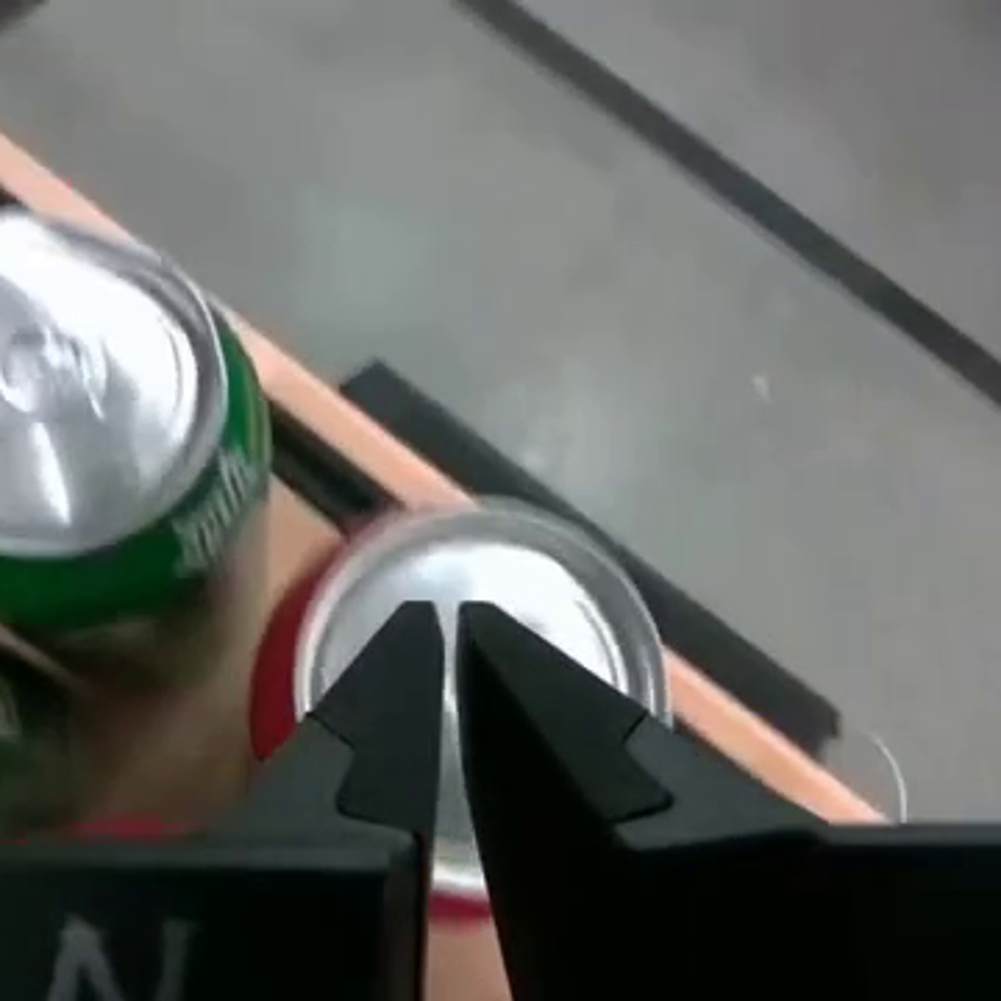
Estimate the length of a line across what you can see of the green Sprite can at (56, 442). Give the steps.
Physical span ≈ 6.0 cm
Opposite edges: (5, 620), (116, 241)
Span in the image = √((116 - 5)² + (620 - 241)²) = 395 px
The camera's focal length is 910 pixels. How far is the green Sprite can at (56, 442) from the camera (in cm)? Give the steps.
Distance from the camera = focal length · physical span / span in the image = 910 · 6.0 / 395 = 13.8 cm
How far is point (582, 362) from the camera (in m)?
1.273
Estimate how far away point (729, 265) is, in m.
1.365
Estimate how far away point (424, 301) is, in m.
1.270
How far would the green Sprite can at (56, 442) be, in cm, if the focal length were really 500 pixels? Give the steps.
Distance from the camera = focal length · physical span / span in the image = 500 · 6.0 / 395 = 7.6 cm
